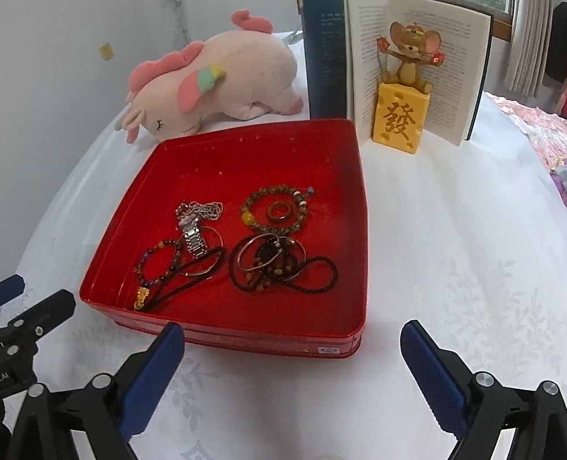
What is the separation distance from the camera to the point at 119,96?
3.953 feet

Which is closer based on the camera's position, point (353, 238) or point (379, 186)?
point (353, 238)

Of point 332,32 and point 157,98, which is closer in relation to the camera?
point 332,32

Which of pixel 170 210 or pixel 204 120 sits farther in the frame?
pixel 204 120

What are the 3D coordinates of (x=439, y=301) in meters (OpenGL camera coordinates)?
(0.137, -0.061, -0.203)

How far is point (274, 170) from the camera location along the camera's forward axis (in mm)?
339

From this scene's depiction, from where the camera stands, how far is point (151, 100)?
1.131ft

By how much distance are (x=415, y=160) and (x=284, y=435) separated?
339 millimetres

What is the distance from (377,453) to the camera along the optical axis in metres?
0.139

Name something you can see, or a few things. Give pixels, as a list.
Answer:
- bangle (278,263)

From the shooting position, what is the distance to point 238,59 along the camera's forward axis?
337 millimetres

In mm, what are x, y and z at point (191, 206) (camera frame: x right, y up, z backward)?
(-114, 30, -324)

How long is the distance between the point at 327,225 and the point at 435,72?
255 mm

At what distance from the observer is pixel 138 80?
336 millimetres

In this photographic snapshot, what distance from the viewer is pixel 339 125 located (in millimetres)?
275

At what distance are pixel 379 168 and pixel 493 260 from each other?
0.576 ft

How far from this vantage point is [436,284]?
0.213 meters

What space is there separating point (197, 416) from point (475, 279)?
27.9 centimetres
